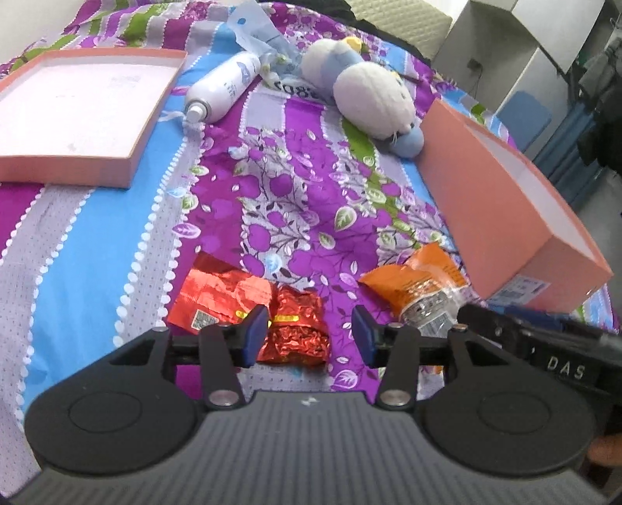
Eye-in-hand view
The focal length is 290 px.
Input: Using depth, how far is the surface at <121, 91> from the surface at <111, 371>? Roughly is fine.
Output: 16 inches
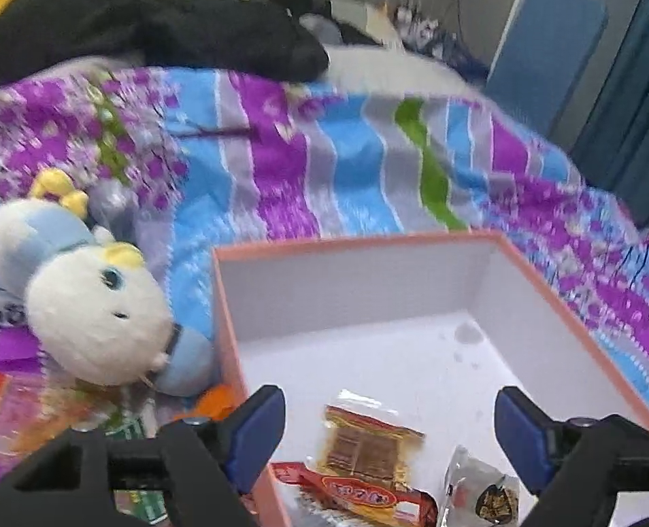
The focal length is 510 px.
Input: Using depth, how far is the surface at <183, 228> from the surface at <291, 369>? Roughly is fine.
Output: 9 inches
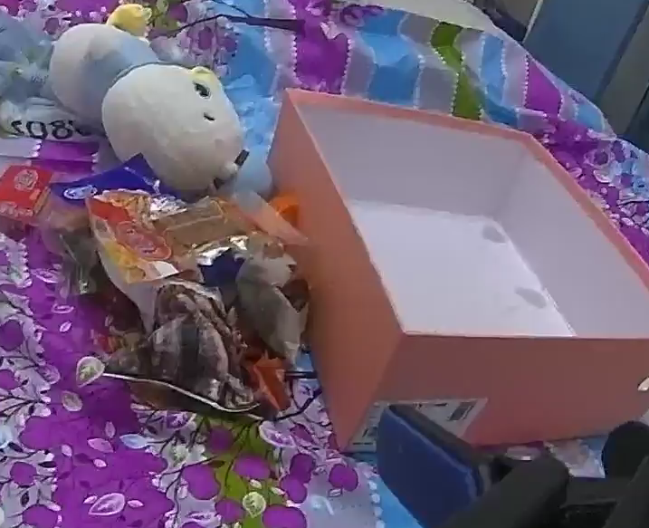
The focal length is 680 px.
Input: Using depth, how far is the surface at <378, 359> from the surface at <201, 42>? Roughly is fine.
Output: 22 inches
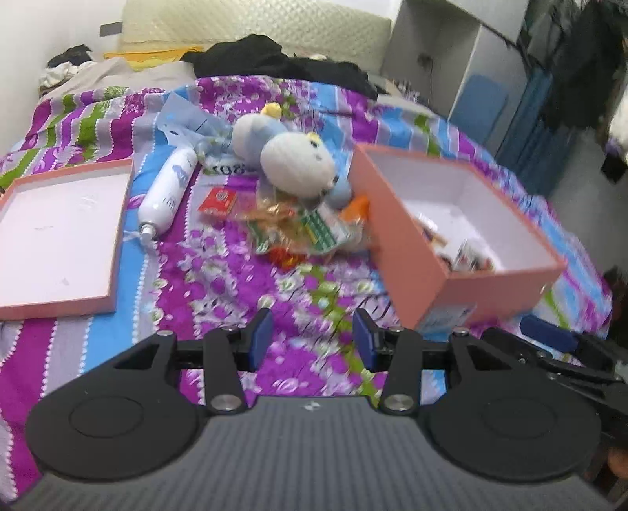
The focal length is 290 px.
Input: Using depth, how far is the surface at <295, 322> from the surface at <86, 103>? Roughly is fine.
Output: 33 inches
